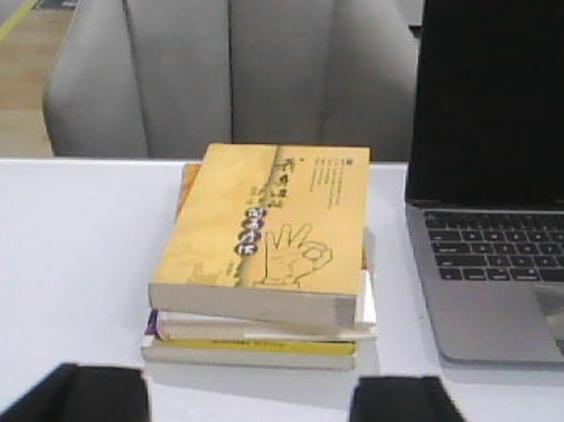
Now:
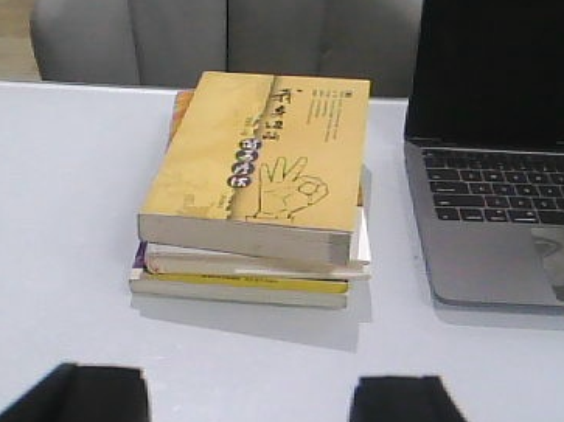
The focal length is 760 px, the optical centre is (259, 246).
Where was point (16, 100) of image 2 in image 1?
[30, 175]
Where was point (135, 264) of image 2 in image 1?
[147, 331]
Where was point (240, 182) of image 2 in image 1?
[246, 249]
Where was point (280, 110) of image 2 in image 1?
[284, 179]
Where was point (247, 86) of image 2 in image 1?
[252, 156]
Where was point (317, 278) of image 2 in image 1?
[325, 341]
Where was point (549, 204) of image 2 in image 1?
[550, 261]
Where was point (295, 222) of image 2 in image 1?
[302, 287]
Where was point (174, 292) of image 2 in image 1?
[186, 358]
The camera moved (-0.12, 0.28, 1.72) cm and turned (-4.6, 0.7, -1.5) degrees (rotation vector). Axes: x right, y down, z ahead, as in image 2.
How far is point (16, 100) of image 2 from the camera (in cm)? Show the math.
Same point in image 1: (30, 175)
Lens distortion: small
With the camera's turn undone = (30, 175) rotated by (4.6, -0.7, 1.5) degrees = (20, 106)
Disparity in y = 106 - 100 = 6 px, too small to triangulate
Depth ≈ 73.7 cm
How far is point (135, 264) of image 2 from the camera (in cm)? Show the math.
Same point in image 1: (147, 331)
Lens distortion: small
With the camera's turn undone = (147, 331) rotated by (4.6, -0.7, 1.5) degrees = (137, 267)
Disparity in y = 267 - 264 = 3 px, too small to triangulate
Depth ≈ 53.8 cm
